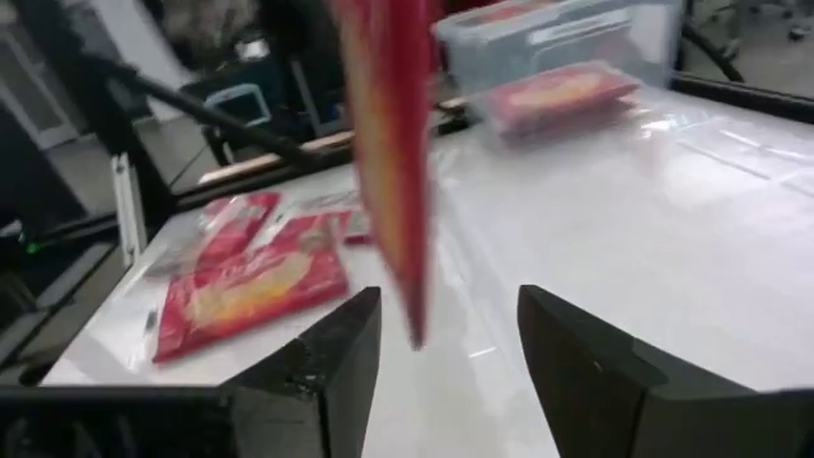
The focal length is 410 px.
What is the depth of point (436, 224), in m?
0.387
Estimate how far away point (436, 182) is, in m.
0.464
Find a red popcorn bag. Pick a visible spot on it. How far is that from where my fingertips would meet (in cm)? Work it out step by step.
Where the fingertips would meet: pixel (449, 300), depth ~ 10.9 cm
Red popcorn bag: pixel (284, 277), depth ~ 34.6 cm
Forward = object depth - fingertip depth = 34.6 - 10.9 = 23.7 cm
Right of the fingertips ~ -11.6 cm
Down from the fingertips ~ 2.2 cm
Distance = sqrt(forward**2 + right**2 + down**2) = sqrt(23.7**2 + (-11.6)**2 + 2.2**2) = 26.5 cm
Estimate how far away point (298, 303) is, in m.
0.323
